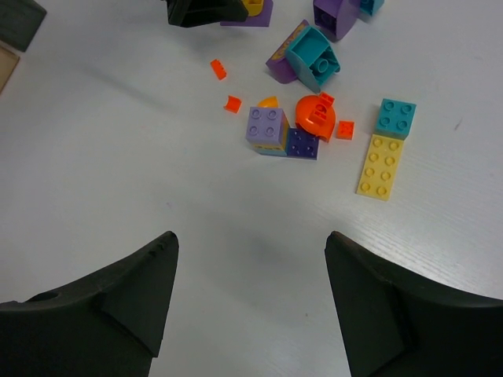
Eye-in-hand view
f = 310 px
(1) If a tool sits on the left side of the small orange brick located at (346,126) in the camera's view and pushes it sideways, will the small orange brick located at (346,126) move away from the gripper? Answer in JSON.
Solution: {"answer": "yes"}
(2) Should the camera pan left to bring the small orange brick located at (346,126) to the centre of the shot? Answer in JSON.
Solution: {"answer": "no"}
